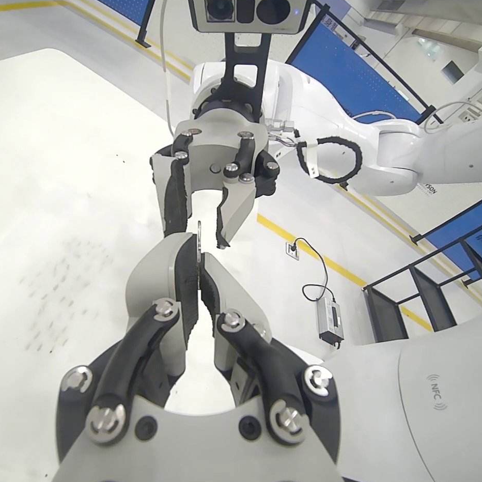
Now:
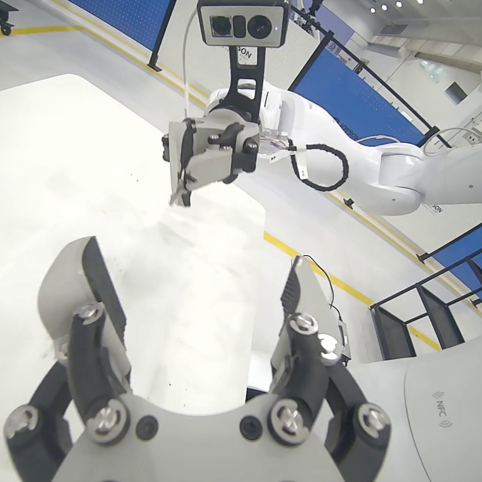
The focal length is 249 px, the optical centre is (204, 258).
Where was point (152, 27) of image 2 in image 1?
[139, 0]
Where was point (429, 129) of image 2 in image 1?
[426, 108]
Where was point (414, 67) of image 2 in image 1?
[411, 44]
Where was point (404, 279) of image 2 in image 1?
[397, 260]
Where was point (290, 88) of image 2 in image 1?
[286, 61]
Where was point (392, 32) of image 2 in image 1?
[389, 8]
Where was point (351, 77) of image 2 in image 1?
[347, 54]
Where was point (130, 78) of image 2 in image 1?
[117, 55]
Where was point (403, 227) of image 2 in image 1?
[396, 208]
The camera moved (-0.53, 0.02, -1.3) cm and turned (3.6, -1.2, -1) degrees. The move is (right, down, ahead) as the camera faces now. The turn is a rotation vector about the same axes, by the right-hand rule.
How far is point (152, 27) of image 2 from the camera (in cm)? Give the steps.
Same point in image 1: (139, 0)
Lens distortion: too large to triangulate
Estimated depth ≈ 246.3 cm
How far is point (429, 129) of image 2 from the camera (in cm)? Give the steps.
Same point in image 1: (426, 108)
Lens distortion: too large to triangulate
Estimated depth ≈ 265.3 cm
